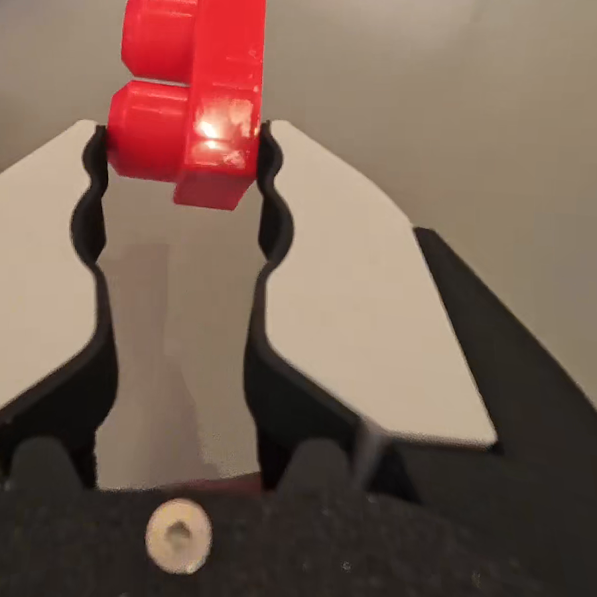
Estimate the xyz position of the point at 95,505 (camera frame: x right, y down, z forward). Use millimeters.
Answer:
(-20, 19, 55)

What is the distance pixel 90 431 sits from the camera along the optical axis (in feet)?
0.258

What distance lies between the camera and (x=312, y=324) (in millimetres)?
80

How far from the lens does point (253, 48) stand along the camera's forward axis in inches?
5.10

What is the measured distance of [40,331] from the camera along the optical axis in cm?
7.1

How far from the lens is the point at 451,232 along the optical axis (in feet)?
0.880

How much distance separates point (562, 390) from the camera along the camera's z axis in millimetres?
79

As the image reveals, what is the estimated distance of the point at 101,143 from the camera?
0.106 m

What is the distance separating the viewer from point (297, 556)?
56 millimetres

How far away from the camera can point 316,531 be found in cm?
5.8
